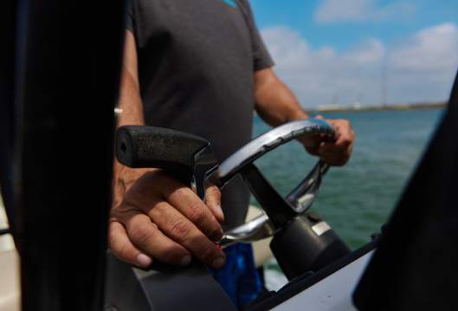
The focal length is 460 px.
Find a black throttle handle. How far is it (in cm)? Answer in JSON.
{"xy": [165, 152], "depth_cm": 54.3}
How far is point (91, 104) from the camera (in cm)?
38.6
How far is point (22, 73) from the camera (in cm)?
37.9
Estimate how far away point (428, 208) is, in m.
0.372
